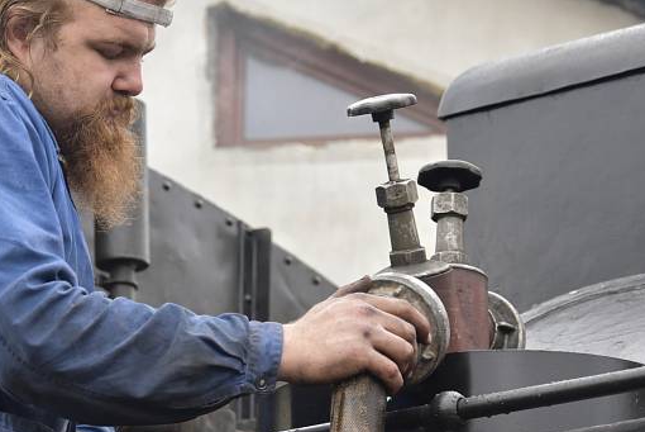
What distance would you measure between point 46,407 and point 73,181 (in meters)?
0.51

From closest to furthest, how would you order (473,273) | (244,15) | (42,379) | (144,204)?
(42,379)
(473,273)
(144,204)
(244,15)

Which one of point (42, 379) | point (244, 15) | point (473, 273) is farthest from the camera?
point (244, 15)

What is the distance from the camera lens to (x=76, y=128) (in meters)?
2.50

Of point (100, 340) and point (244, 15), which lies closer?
point (100, 340)

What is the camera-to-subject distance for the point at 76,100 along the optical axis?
248 cm

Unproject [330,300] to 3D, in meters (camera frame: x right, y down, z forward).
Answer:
(0.01, 0.12, 2.29)

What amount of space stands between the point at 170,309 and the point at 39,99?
45 centimetres

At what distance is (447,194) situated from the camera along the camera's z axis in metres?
2.68

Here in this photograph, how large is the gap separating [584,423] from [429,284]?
300 millimetres

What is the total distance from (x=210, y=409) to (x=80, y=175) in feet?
1.70

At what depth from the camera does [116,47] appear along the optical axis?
250 cm

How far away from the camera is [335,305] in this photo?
7.40 feet

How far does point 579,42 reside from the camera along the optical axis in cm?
405

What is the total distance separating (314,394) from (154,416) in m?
0.46

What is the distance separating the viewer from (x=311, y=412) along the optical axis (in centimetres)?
262

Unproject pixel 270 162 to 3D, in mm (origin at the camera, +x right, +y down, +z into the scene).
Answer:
(-321, -325, 10178)

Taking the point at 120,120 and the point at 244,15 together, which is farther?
the point at 244,15

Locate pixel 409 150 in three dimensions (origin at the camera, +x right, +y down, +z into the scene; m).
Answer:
(0.53, -0.40, 10.15)

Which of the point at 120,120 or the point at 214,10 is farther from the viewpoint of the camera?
the point at 214,10

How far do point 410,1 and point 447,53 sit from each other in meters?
0.45

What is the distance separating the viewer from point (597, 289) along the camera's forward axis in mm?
3469

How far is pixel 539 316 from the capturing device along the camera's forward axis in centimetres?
342
